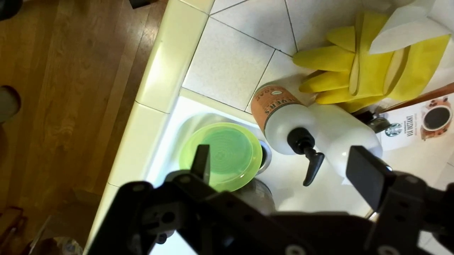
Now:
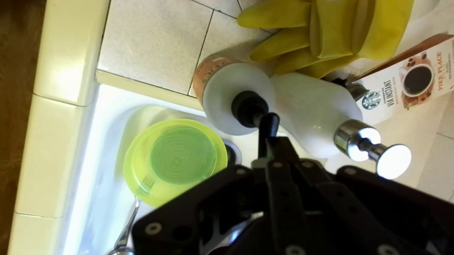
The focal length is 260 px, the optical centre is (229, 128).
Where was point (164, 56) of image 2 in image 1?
[232, 81]
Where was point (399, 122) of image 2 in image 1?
[415, 149]
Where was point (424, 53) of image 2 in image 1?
[445, 97]
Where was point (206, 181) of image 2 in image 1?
on the gripper
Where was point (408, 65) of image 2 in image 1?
[430, 105]
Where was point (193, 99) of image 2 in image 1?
[249, 115]
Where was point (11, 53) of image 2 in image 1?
[72, 33]
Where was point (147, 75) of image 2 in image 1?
[217, 94]
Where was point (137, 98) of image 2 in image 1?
[205, 108]
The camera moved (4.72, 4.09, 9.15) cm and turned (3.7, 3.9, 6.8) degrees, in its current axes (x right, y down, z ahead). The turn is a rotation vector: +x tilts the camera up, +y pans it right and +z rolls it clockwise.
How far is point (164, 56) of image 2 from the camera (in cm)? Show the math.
Same point in image 1: (232, 81)
Lens distortion: small
With the camera's turn undone = (232, 81) rotated by (-3.7, -3.9, -6.8) degrees = (210, 99)
Disparity in x = 210 - 164 = 46 px
Pixels from centre = 210 - 229 = -19 px
Depth = (focal length * move right - pixels from centre * move ahead) / disparity = (260 * 4.72 - (-19) * 9.15) / 46 = (1227.2 - (-173.85)) / 46 = 1401.05 / 46 = 30.5 cm
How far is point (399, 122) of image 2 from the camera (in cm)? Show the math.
Same point in image 1: (415, 149)
Lens distortion: small
With the camera's turn undone = (415, 149) rotated by (-3.7, -3.9, -6.8) degrees = (392, 144)
Disparity in y = 144 - 122 = 22 px
Pixels from centre = 144 - 128 = 16 px
Depth = (focal length * move down - pixels from centre * move ahead) / disparity = (260 * 4.09 - 16 * 9.15) / 22 = (1063.4 - 146.4) / 22 = 917 / 22 = 41.7 cm
